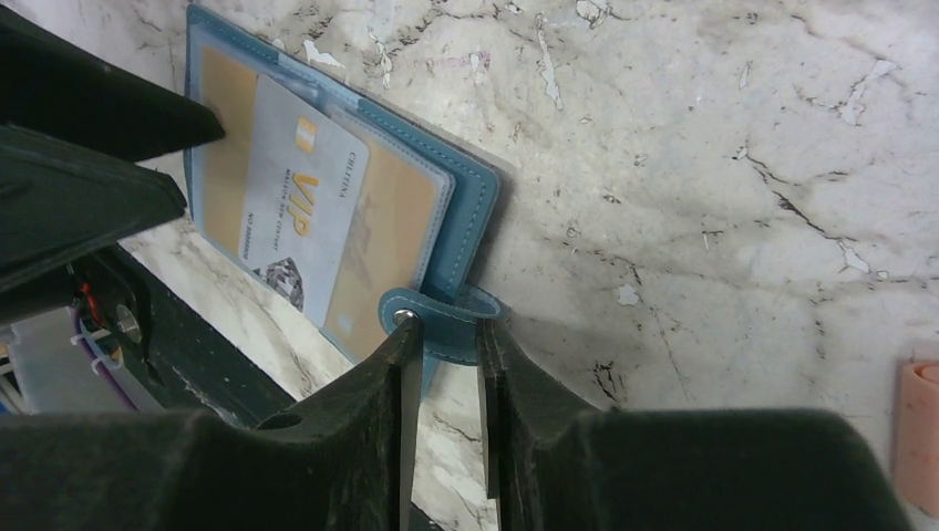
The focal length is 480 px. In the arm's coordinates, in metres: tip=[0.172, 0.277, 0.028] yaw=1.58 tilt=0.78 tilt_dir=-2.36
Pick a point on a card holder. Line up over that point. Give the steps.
Card holder: at (447, 303)
Spot straight below the gripper: (455, 325)
Gap right in the picture ≈ -0.007 m
Gap up in the picture ≈ 0.004 m
Picture right, in the arm's axes = (cos(yaw), sin(yaw)) = (cos(1.58), sin(1.58)) = (-0.009, 1.000)
Picture up, in the arm's axes = (-sin(yaw), cos(yaw)) = (-1.000, -0.009)
Move = gap right × picture right + gap up × picture up = -0.007 × (-0.009, 1.000) + 0.004 × (-1.000, -0.009) = (-0.004, -0.007) m
Target = tip + move = (0.172, 0.277) + (-0.004, -0.007) = (0.168, 0.270) m
Length of the move = √((-0.004)² + (-0.007)²) = 0.008 m
Lined up before the move (within 0.02 m)? 0.008 < 0.02, so yes
